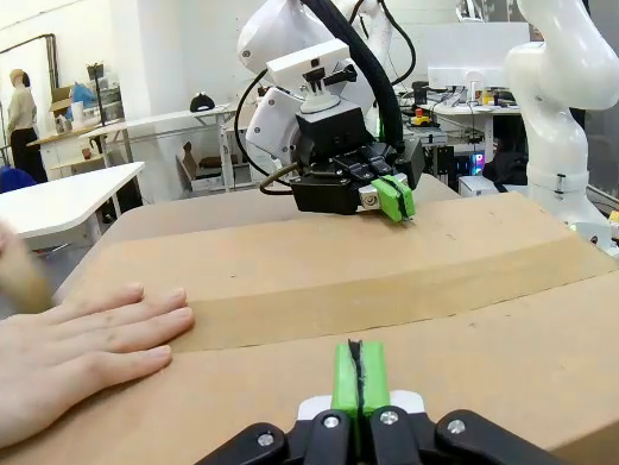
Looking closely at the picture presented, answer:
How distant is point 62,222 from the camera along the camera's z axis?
2.746 feet

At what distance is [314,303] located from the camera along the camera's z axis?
223mm

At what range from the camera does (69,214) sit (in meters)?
0.88

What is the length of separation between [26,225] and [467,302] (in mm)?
992

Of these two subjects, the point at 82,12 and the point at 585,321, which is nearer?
the point at 585,321

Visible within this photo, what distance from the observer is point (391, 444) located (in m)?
0.09

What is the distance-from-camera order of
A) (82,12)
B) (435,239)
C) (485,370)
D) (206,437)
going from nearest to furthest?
(206,437) < (485,370) < (435,239) < (82,12)

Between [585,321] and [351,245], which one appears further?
[351,245]

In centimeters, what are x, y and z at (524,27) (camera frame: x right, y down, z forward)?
(107.3, -104.6, 181.6)

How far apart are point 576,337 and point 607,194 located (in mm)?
3999

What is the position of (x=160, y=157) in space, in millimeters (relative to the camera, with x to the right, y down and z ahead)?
(-1377, -696, 3794)

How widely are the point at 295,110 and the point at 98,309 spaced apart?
281mm

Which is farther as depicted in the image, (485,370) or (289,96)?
(289,96)

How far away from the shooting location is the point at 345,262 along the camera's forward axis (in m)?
0.26

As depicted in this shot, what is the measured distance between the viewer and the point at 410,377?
0.16 metres

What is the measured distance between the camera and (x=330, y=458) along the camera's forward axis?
88 mm

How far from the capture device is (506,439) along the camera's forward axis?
8.4 cm

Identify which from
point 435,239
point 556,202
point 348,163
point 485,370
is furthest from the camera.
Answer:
point 556,202

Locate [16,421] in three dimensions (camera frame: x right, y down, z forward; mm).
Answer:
(-121, 76, 135)

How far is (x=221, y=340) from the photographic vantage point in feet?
0.66

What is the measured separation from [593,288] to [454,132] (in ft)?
7.30

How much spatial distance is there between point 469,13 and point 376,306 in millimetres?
3287

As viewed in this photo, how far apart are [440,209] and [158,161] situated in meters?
3.82
